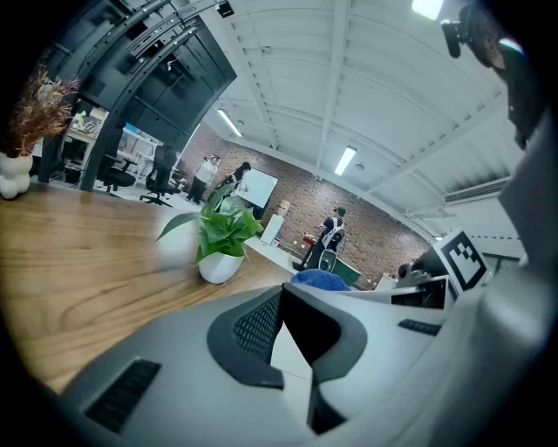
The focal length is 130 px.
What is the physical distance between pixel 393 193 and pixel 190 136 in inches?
165.92

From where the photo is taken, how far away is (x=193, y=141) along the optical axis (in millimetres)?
2963

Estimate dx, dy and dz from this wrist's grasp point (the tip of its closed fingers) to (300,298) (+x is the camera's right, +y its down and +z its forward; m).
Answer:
(0.006, -0.003, -0.029)

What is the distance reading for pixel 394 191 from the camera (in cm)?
276.7

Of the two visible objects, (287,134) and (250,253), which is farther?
(287,134)

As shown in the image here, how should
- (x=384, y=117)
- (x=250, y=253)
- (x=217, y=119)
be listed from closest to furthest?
(x=250, y=253) → (x=384, y=117) → (x=217, y=119)

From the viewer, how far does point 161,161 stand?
148.8 centimetres

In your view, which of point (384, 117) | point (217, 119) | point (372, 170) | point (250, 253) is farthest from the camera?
point (217, 119)

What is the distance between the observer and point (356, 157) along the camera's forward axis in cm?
258.1

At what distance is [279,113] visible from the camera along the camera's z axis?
95.23 inches

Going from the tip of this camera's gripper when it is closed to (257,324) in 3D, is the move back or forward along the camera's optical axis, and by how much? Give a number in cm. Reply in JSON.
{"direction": "back", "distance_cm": 4.2}

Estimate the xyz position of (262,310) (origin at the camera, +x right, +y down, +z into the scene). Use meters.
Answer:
(-0.010, 0.055, 0.074)

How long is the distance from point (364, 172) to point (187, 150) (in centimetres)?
466.7

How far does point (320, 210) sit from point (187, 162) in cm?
394.6

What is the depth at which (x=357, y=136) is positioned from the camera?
202.4 centimetres

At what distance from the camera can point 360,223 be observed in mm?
3516

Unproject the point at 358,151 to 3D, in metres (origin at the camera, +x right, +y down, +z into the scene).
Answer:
(1.688, -1.525, 2.377)

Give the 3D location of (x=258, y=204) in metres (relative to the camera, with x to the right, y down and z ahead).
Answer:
(-0.560, -0.482, 3.459)

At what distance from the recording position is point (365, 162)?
2.559m

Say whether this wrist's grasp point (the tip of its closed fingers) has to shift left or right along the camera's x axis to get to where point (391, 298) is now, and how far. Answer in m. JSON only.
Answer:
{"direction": "right", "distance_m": 0.084}

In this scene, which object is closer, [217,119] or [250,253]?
[250,253]

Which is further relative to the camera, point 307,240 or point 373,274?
point 373,274

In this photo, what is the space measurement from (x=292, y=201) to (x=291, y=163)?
1.125m

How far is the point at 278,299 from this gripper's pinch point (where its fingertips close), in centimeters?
1.9

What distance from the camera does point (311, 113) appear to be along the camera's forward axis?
205.7cm

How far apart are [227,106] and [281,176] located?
93.26 inches

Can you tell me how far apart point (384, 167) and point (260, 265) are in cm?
333.8
